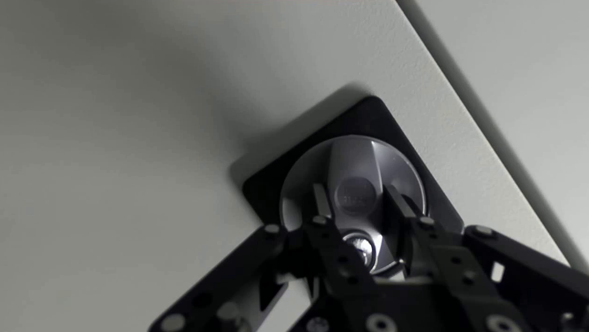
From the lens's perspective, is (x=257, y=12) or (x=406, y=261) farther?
(x=257, y=12)

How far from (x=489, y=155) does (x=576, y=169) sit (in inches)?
1.70

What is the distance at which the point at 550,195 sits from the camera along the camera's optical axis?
16.4 cm

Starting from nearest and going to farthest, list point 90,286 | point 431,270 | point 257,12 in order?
point 431,270
point 257,12
point 90,286

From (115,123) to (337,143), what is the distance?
0.119 m

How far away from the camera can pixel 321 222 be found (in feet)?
0.408

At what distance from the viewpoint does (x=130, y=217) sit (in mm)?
178

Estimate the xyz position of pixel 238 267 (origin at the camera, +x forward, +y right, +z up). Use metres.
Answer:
(0.099, -0.018, -0.031)

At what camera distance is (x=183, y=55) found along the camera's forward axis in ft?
0.542

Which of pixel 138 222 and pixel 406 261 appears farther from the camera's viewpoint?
pixel 138 222

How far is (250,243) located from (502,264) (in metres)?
0.085

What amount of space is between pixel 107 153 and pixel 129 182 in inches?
0.77

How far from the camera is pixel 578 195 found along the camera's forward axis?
16.3 centimetres

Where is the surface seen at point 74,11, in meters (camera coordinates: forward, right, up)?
(0.165, -0.115, 0.081)

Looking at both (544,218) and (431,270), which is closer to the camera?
(431,270)

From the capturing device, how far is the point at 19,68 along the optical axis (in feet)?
0.560

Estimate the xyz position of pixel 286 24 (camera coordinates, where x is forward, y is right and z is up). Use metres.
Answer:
(0.160, -0.004, 0.071)

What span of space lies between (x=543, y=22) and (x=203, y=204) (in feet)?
0.629

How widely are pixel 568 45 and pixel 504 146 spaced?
2.14 inches

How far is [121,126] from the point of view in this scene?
17.2 cm

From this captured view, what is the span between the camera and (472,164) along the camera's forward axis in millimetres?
163

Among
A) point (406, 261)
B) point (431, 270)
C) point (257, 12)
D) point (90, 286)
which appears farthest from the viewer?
point (90, 286)

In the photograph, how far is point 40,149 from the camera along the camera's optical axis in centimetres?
17.6
